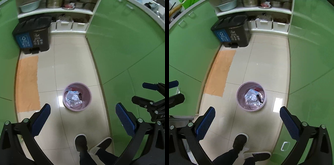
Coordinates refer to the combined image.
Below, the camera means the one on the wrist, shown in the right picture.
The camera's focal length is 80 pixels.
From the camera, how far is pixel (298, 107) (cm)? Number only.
38.2

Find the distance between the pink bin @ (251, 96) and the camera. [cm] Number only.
67.4

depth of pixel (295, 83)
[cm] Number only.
51.8

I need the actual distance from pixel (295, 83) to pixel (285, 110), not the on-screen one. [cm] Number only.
51.2

